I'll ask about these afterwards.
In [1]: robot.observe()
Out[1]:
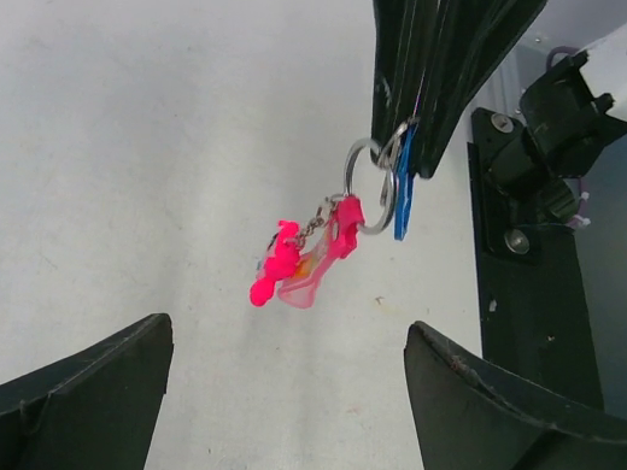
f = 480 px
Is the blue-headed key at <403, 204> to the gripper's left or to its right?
right

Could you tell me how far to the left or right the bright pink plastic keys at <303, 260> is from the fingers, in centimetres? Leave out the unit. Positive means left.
-0.4

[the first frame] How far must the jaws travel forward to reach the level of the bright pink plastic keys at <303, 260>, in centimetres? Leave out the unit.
7.1

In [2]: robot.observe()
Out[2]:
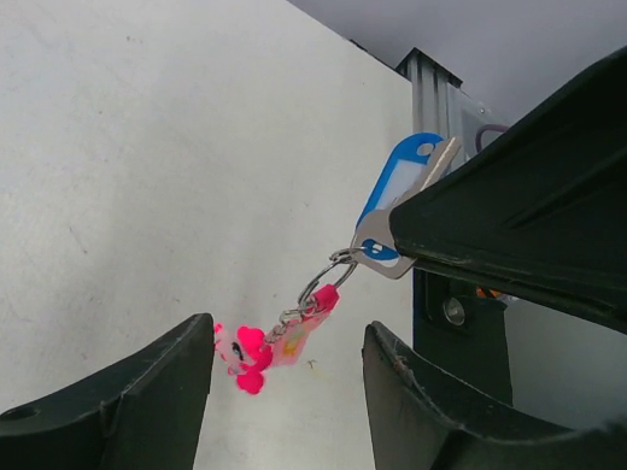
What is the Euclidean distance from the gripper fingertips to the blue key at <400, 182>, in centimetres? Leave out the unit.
7.2

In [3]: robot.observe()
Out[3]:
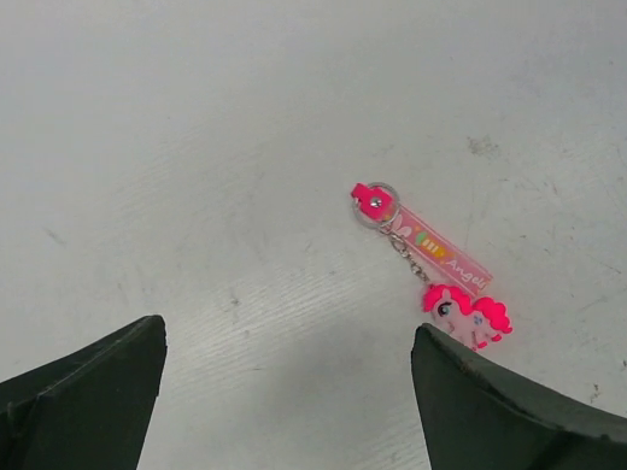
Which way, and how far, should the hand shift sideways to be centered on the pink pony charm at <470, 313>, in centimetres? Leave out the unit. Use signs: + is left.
-10.6

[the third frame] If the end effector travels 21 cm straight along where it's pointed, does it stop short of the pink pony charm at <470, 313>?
nope

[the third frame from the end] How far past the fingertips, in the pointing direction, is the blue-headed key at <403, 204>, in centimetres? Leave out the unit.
4.4

